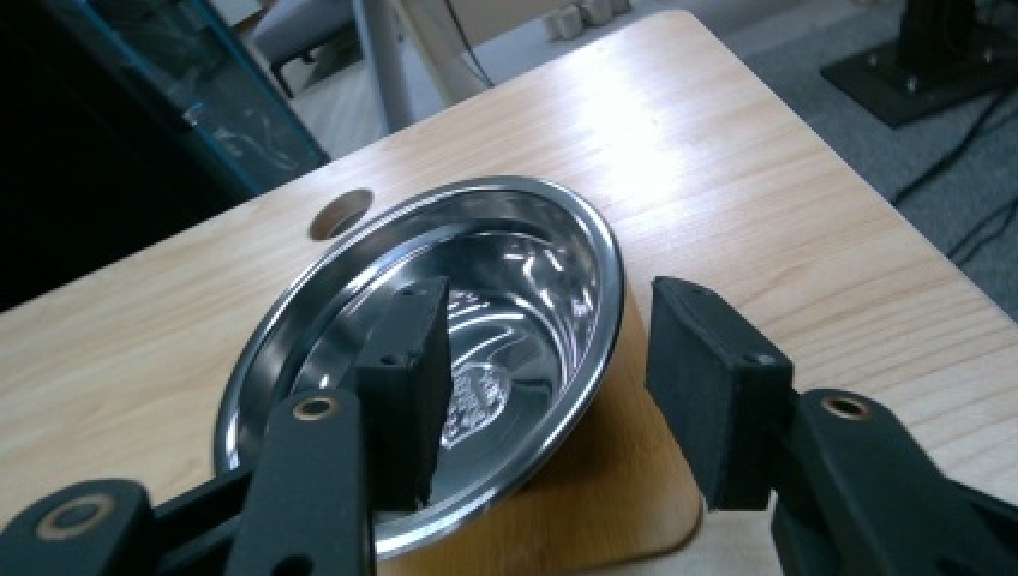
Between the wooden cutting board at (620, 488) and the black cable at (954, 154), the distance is 48.2 in.
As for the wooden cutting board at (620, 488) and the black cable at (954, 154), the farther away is the black cable.
